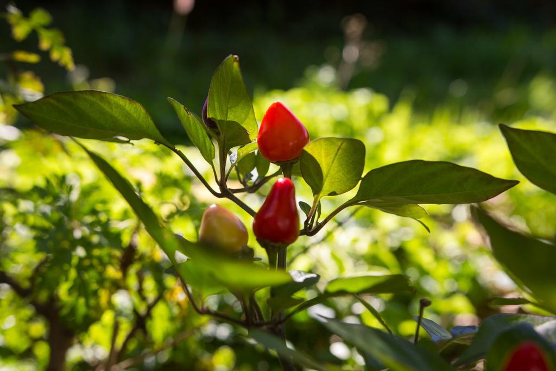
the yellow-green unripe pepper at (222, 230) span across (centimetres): 1.5
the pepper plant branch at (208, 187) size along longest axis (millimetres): 45
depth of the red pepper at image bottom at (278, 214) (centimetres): 28.8
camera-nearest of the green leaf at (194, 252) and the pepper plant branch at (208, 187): green leaf
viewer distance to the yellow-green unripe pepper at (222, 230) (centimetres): 30.0
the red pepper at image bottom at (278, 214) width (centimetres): 1.5
